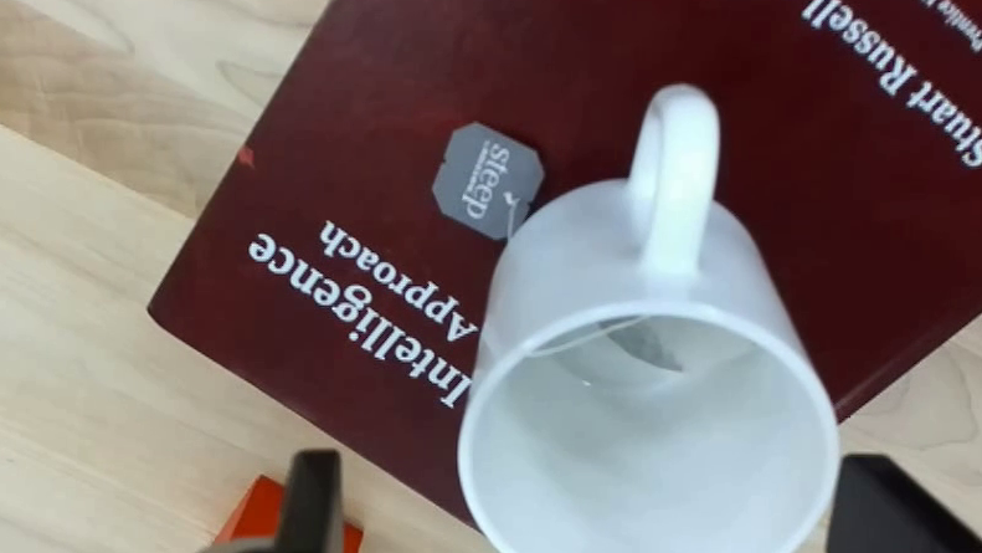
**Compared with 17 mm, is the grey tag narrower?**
No.

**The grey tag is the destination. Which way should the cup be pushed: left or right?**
left

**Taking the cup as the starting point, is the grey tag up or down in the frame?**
up

